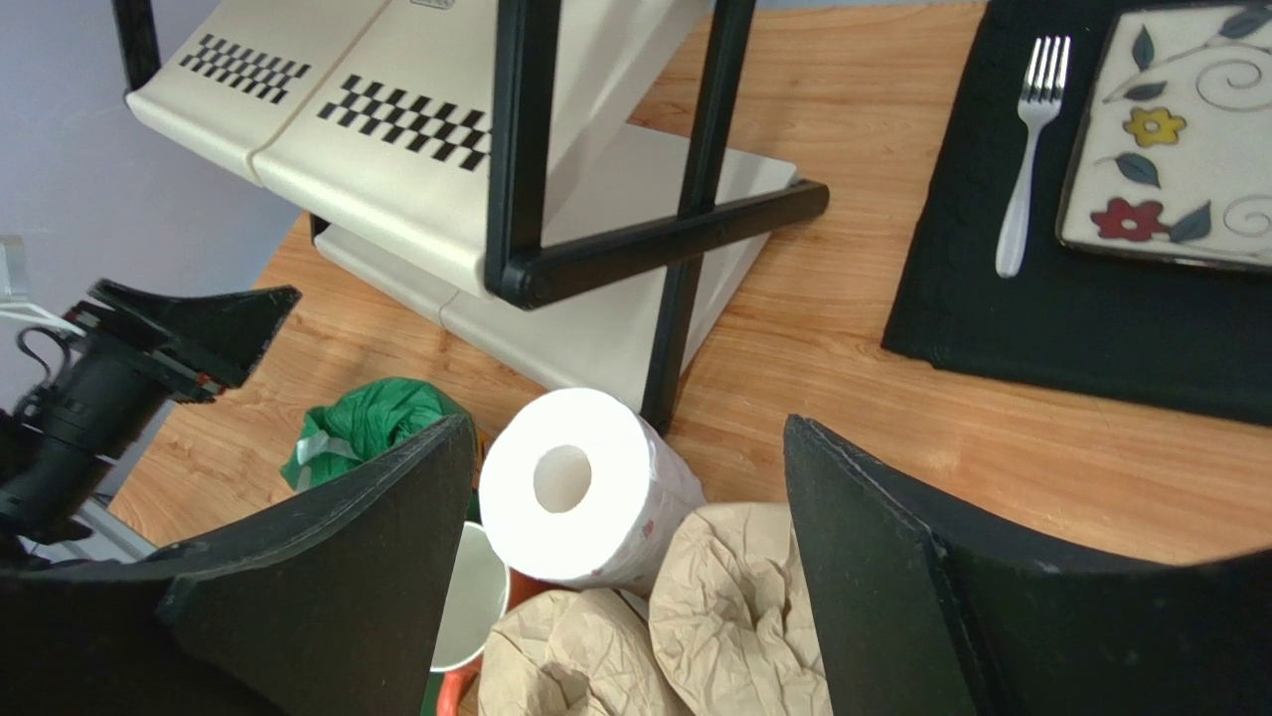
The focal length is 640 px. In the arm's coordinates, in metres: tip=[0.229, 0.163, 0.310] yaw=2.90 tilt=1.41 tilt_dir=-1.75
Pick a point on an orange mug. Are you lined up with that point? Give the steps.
Orange mug: at (479, 593)
Going straight down, the gripper lands at: (765, 571)
Error right in the picture ~ -0.192 m
Error up in the picture ~ 0.010 m (measured in the arm's xy plane; from this camera angle, the point appears below the landing spot)
Picture right, in the arm's axes = (cos(yaw), sin(yaw)) = (cos(2.90), sin(2.90)) = (-0.971, 0.239)
Picture up, in the arm's axes = (-sin(yaw), cos(yaw)) = (-0.239, -0.971)
Move = error right * picture right + error up * picture up = -0.192 * (-0.971, 0.239) + 0.010 * (-0.239, -0.971) = (0.184, -0.056) m
New position = tip + move = (0.229, 0.163) + (0.184, -0.056) = (0.413, 0.107) m
Distance to move = sqrt(0.184**2 + (-0.056)**2) = 0.192 m
Lined up (within 0.02 m)? 0.192 >= 0.02, so no
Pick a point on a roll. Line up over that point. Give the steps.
Roll: at (589, 490)
Going straight down, the gripper lands at: (765, 571)
Error right in the picture ~ -0.090 m
Error up in the picture ~ 0.048 m
Picture right, in the arm's axes = (cos(yaw), sin(yaw)) = (cos(2.90), sin(2.90)) = (-0.971, 0.239)
Picture up, in the arm's axes = (-sin(yaw), cos(yaw)) = (-0.239, -0.971)
Move = error right * picture right + error up * picture up = -0.090 * (-0.971, 0.239) + 0.048 * (-0.239, -0.971) = (0.076, -0.068) m
New position = tip + move = (0.229, 0.163) + (0.076, -0.068) = (0.305, 0.095) m
Distance to move = sqrt(0.076**2 + (-0.068)**2) = 0.102 m
Lined up before the move (within 0.02 m)? 0.102 >= 0.02, so no
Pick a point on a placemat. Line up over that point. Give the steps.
Placemat: at (1141, 331)
Going straight down, the gripper lands at: (765, 571)
Error right in the picture ~ 0.220 m
Error up in the picture ~ 0.139 m
Picture right, in the arm's axes = (cos(yaw), sin(yaw)) = (cos(2.90), sin(2.90)) = (-0.971, 0.239)
Picture up, in the arm's axes = (-sin(yaw), cos(yaw)) = (-0.239, -0.971)
Move = error right * picture right + error up * picture up = 0.220 * (-0.971, 0.239) + 0.139 * (-0.239, -0.971) = (-0.247, -0.082) m
New position = tip + move = (0.229, 0.163) + (-0.247, -0.082) = (-0.018, 0.081) m
Distance to move = sqrt((-0.247)**2 + (-0.082)**2) = 0.260 m
Lined up before the move (within 0.02 m)? 0.260 >= 0.02, so no
